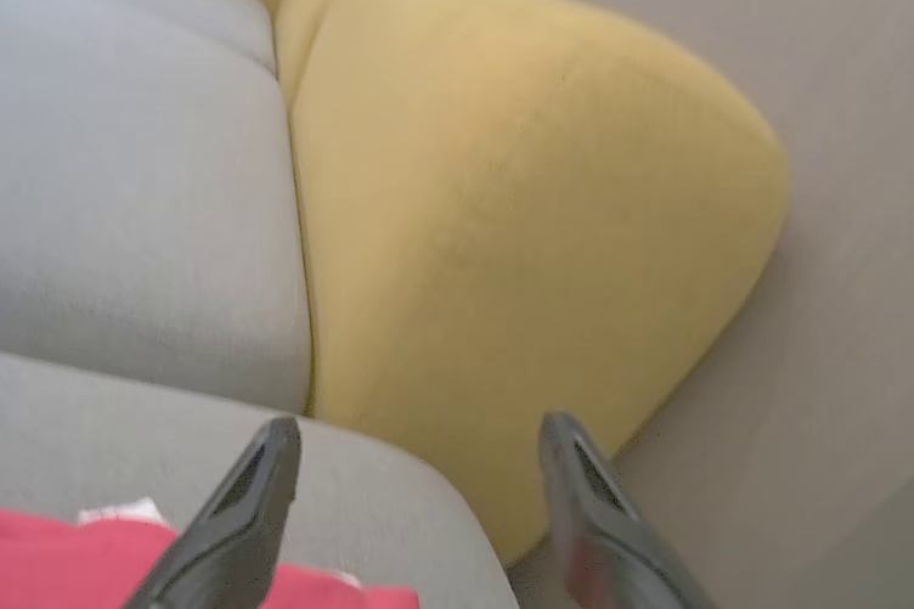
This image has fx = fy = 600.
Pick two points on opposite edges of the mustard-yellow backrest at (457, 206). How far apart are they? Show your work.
Real span ≈ 39.5 cm
Opposite edges: (311, 401), (605, 12)
Span in pixels = sqrt((605 - 311)^2 + (401 - 12)^2) = 488 px
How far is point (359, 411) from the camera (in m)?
0.53
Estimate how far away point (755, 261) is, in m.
0.49
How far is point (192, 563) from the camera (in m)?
0.08
